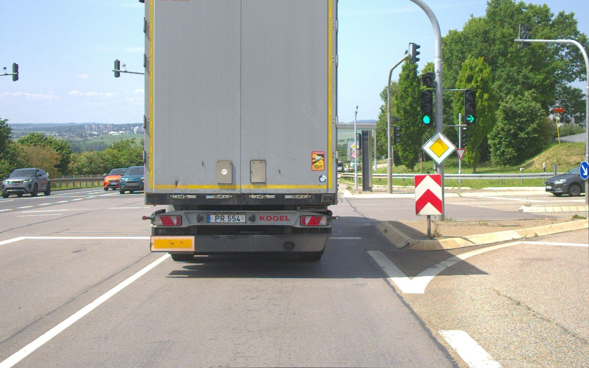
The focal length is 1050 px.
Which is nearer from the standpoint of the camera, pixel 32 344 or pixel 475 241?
pixel 32 344

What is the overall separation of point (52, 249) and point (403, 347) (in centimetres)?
1129

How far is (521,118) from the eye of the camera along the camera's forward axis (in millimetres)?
73888

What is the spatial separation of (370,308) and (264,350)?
277 cm

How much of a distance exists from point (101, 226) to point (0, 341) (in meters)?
17.0

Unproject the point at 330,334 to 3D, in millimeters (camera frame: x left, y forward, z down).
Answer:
(-337, 9368, 1367)

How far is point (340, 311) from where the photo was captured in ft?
35.8

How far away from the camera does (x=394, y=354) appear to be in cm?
846

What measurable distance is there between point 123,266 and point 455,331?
713cm

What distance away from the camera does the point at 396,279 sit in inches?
555

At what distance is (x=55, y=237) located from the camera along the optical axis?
21.8 m

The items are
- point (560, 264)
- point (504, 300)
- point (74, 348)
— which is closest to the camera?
point (74, 348)

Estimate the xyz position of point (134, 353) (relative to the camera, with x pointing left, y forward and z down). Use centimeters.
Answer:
(127, 843, 138)

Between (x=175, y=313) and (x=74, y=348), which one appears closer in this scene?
(x=74, y=348)

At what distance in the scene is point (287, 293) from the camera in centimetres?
1258

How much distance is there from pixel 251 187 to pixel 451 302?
3101mm

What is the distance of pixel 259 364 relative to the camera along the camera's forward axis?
7.97 metres

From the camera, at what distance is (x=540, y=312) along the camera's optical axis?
36.4 ft

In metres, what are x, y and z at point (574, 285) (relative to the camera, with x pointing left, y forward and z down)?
(-3.68, 13.72, 1.37)

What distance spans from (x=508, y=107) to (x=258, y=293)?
208ft

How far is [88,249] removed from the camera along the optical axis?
18.6m

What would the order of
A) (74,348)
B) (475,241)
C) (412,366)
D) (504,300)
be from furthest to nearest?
(475,241), (504,300), (74,348), (412,366)

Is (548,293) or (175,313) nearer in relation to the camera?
(175,313)
